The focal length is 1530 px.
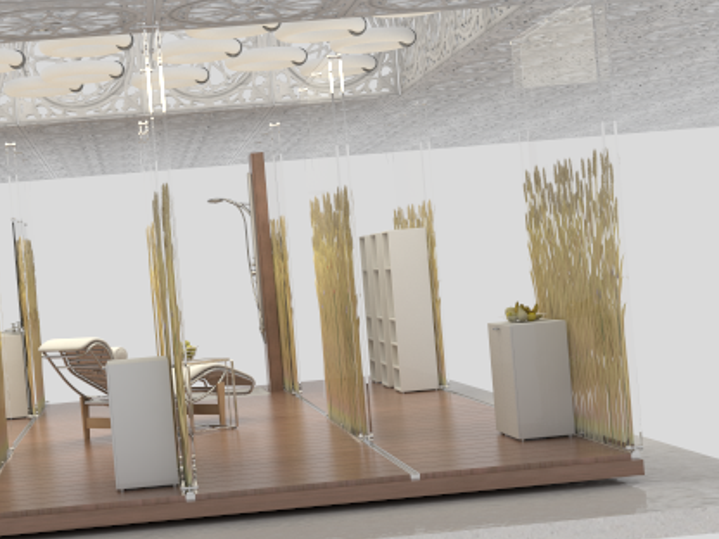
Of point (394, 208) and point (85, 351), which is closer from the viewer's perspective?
point (85, 351)

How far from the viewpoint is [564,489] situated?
864cm

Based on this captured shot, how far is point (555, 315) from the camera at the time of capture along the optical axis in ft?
32.6

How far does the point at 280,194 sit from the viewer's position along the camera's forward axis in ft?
48.6

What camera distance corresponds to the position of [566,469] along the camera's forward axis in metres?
8.60

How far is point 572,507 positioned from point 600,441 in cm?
121

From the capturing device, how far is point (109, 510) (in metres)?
8.23

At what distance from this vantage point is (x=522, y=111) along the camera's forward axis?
1032 centimetres

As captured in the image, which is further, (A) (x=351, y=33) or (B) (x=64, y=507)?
(A) (x=351, y=33)

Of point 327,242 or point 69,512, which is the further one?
point 327,242

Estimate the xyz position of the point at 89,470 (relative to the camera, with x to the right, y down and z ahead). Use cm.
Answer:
(-175, 130, 980)

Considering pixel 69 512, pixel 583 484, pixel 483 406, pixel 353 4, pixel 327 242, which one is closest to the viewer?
pixel 69 512

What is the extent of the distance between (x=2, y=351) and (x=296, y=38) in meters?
3.43

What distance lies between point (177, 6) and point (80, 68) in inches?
160

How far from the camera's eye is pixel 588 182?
9015mm

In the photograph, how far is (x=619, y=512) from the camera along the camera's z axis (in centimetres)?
779

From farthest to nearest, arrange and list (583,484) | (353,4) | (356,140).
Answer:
(356,140)
(353,4)
(583,484)

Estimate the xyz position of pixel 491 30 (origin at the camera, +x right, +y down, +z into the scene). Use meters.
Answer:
(0.95, -1.73, 11.25)

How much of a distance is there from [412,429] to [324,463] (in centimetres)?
167

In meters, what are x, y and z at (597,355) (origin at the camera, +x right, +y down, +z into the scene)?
(1.39, 0.50, 9.12)

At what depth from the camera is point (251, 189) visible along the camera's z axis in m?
15.4

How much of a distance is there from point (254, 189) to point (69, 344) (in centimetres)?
438

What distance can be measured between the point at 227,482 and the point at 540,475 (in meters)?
1.76
